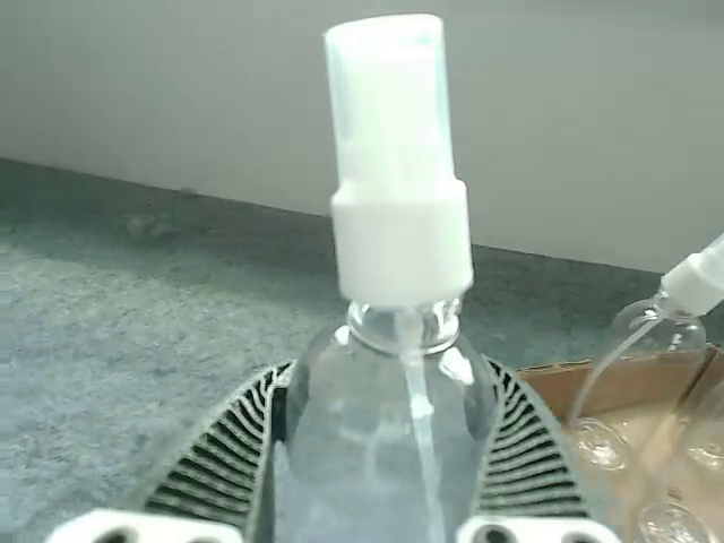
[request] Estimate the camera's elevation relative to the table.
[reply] 22.9 centimeters.
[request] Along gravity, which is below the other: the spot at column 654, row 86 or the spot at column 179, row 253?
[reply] The spot at column 179, row 253.
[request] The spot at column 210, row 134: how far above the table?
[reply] 6.1 centimeters.
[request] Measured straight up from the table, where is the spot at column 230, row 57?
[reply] 13.0 centimeters.
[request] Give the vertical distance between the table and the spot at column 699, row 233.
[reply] 4.5 centimeters.
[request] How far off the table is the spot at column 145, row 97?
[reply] 8.5 centimeters.
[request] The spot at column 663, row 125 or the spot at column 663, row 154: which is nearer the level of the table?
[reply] The spot at column 663, row 154.
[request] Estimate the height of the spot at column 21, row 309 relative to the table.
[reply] 0.0 centimeters.
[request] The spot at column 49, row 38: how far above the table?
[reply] 12.6 centimeters.
